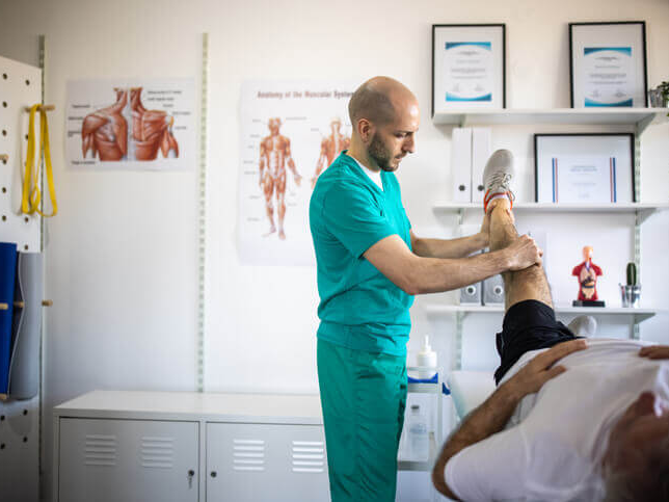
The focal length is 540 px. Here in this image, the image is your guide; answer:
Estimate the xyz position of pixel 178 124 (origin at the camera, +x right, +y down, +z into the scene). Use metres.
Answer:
(-0.71, -0.58, 2.44)

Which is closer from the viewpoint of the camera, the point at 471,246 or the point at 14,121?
the point at 471,246

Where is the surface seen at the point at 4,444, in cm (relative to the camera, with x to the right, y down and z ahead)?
(-136, 80, 221)

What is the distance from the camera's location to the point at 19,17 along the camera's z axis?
2.51m

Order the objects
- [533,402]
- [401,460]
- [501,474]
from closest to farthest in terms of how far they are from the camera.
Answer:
1. [501,474]
2. [533,402]
3. [401,460]

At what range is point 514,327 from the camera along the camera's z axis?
1342mm

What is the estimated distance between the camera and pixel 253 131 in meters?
2.41

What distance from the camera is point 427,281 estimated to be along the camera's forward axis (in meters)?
1.29

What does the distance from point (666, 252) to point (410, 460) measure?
1.48m

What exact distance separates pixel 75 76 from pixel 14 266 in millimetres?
951

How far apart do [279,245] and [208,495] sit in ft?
3.42

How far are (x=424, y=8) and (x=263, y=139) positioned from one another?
91cm

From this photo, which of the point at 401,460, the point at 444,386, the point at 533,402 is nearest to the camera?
the point at 533,402

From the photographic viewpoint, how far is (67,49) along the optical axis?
2.50 m

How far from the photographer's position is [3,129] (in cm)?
224

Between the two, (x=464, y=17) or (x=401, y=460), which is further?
(x=464, y=17)

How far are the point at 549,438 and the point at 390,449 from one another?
61 cm

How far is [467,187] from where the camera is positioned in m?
2.19

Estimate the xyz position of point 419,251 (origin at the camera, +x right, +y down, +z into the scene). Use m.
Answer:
(0.28, 0.00, 1.78)

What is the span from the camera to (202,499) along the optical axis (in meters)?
2.05

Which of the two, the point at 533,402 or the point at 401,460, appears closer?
the point at 533,402

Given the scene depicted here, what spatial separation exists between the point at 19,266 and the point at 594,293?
232 centimetres

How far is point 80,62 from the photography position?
2.50 m
